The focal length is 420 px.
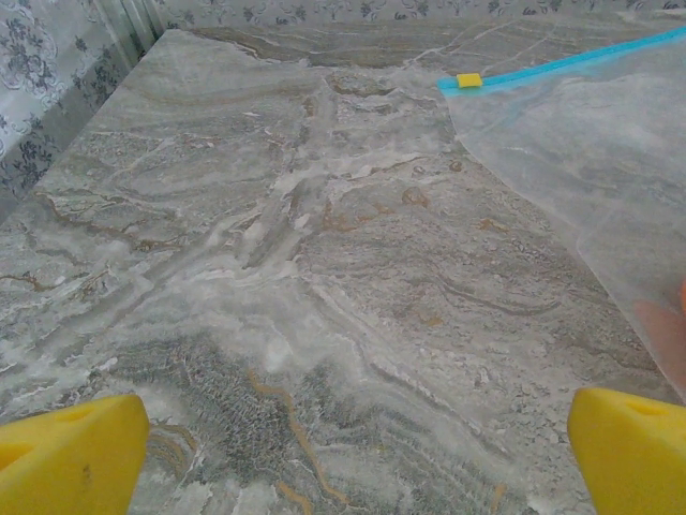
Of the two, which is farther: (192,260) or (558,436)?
(192,260)

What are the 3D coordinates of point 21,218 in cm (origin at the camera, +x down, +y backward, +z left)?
(-2.3, -24.3, 19.1)

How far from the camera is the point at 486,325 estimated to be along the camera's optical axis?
0.573ft

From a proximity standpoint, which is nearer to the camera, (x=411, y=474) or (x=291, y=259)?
(x=411, y=474)

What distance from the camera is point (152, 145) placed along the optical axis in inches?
10.92

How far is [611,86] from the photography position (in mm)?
274

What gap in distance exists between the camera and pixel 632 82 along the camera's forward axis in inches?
10.82

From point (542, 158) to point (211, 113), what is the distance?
21.9 cm

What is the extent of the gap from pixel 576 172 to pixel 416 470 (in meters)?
0.18

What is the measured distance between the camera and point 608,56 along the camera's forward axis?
298 mm

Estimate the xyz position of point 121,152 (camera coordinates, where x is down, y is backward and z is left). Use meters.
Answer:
(-0.069, -0.275, 0.149)

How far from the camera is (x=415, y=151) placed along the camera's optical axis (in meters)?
0.25

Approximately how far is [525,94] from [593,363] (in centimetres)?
18.9

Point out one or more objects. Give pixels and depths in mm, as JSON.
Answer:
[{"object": "small yellow slider", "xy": [468, 79], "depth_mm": 292}]

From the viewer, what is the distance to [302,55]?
339 mm

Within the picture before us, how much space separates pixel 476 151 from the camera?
9.61 inches

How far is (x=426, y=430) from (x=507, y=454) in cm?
2.8

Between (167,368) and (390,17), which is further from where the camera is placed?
(390,17)
